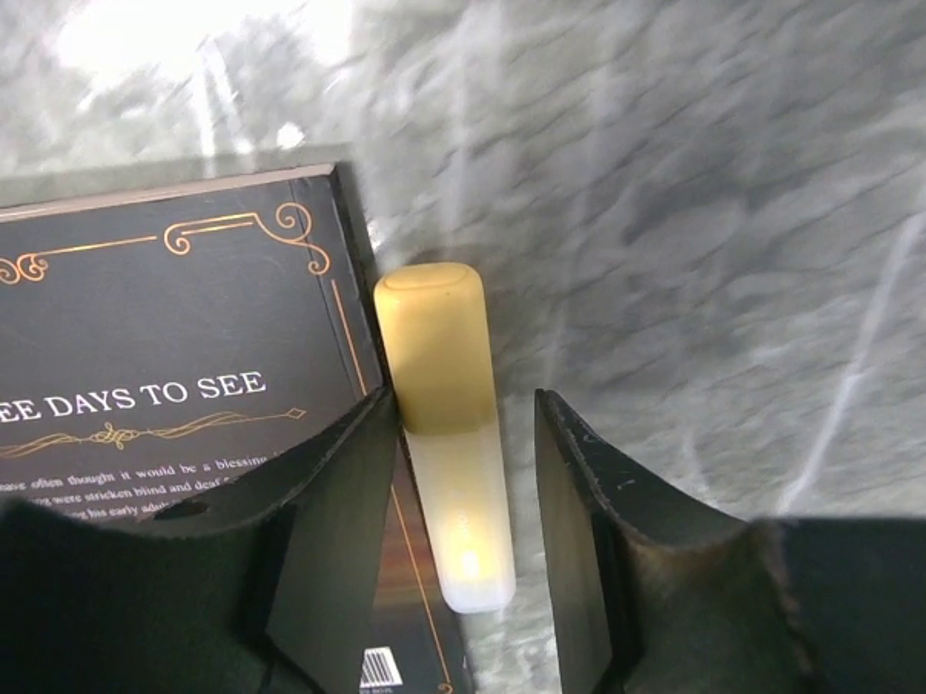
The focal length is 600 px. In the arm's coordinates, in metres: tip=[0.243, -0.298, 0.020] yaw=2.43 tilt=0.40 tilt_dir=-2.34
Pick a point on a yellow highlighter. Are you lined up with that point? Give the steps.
Yellow highlighter: at (427, 303)
Going straight down, the gripper lands at: (465, 400)
Error right in the picture: about -0.007 m
Error up in the picture: about 0.030 m
Picture right, in the arm's axes = (cos(yaw), sin(yaw)) = (cos(2.43), sin(2.43)) = (-0.757, 0.653)
Picture up, in the arm's axes = (-sin(yaw), cos(yaw)) = (-0.653, -0.757)
Move = error right * picture right + error up * picture up = -0.007 * (-0.757, 0.653) + 0.030 * (-0.653, -0.757) = (-0.014, -0.027) m
Target = tip + move = (0.243, -0.298) + (-0.014, -0.027) = (0.229, -0.325) m
Length of the move = sqrt((-0.014)^2 + (-0.027)^2) = 0.030 m
Lined up (within 0.02 m)? 0.030 >= 0.02, so no
